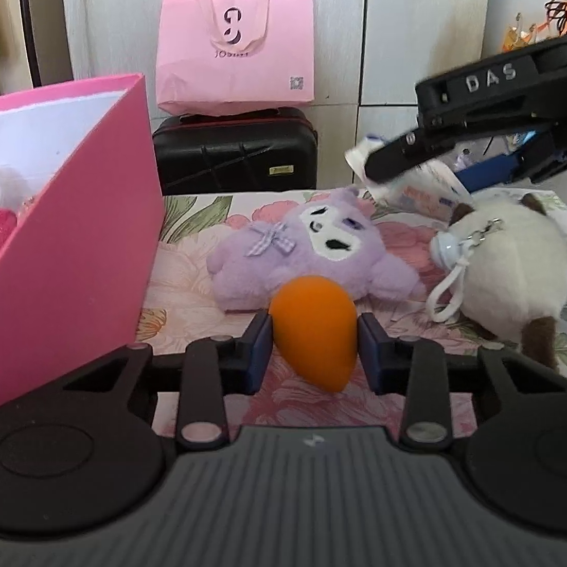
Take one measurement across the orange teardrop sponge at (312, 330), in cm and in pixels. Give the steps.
True size ≈ 4.2 cm
Edges: (312, 276), (312, 384)
Apparent size = 384 - 276 = 108 px
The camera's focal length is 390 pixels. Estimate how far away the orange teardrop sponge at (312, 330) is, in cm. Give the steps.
Distance = focal length * true size / apparent size = 390 * 4.2 / 108 = 15.2 cm
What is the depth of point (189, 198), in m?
0.299
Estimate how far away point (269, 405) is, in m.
0.165
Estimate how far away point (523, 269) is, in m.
0.162
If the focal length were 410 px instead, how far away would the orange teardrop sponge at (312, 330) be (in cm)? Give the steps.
Distance = focal length * true size / apparent size = 410 * 4.2 / 108 = 15.9 cm
